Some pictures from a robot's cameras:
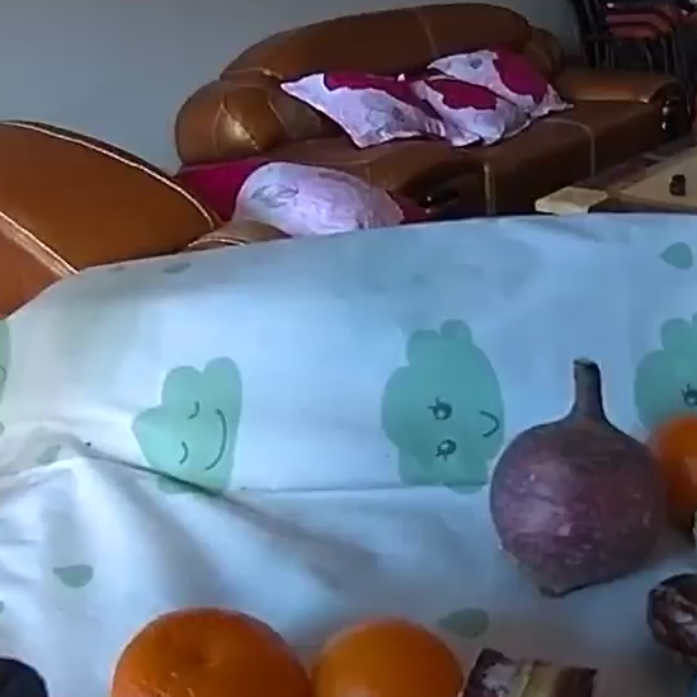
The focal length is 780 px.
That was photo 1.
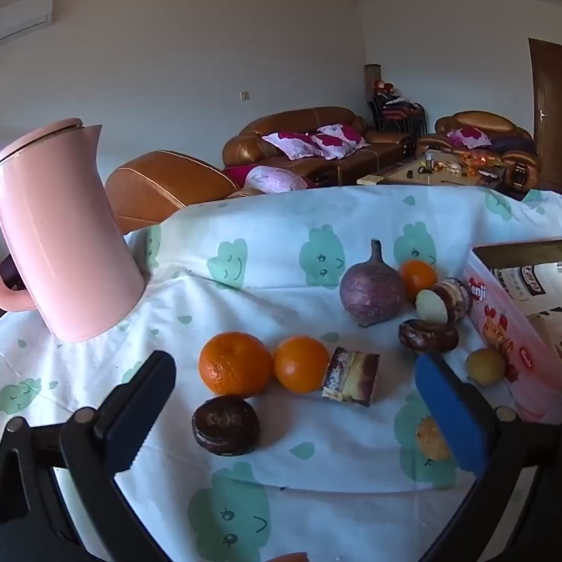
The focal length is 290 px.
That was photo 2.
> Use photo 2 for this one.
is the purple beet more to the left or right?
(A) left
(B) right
B
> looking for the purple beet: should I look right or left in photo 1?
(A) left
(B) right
B
